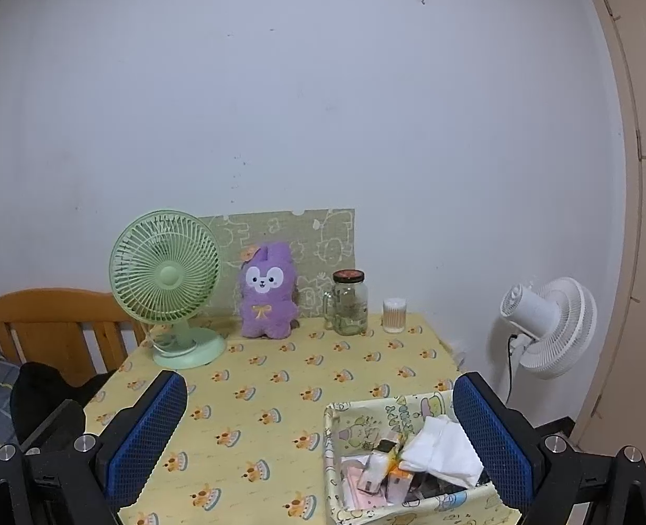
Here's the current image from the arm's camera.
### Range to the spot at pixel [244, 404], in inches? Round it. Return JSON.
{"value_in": 19}

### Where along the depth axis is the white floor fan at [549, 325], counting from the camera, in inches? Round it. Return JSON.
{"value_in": 27}

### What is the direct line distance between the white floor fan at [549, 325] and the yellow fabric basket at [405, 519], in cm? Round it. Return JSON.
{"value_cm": 71}

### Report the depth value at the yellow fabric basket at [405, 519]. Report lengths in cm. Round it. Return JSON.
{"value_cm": 20}

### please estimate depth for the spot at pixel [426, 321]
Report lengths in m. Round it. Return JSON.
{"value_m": 0.80}

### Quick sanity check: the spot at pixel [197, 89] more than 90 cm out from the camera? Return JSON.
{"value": false}

